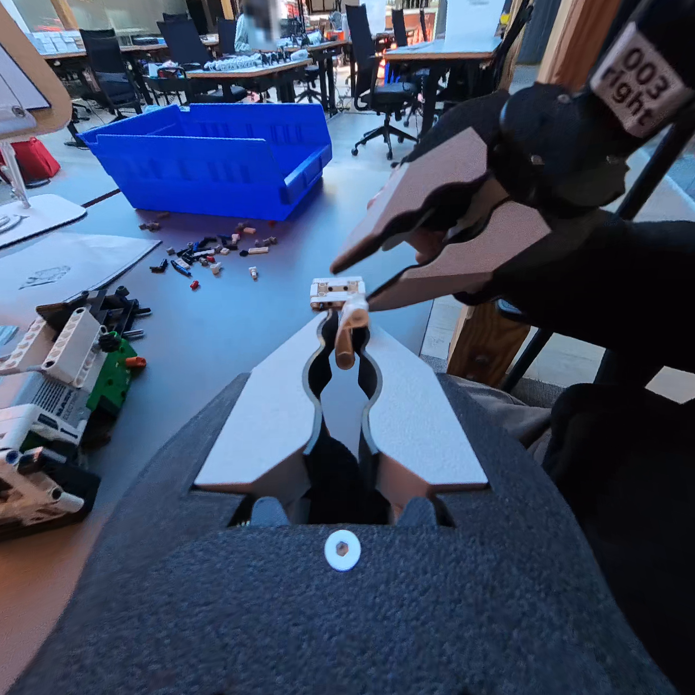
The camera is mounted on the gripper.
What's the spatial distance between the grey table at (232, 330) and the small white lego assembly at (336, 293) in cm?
10.6 centimetres
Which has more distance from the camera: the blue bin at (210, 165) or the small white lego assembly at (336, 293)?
the blue bin
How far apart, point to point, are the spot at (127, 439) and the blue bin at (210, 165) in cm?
34.9 centimetres
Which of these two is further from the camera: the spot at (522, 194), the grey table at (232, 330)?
the grey table at (232, 330)
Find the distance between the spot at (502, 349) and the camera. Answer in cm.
90.9 centimetres
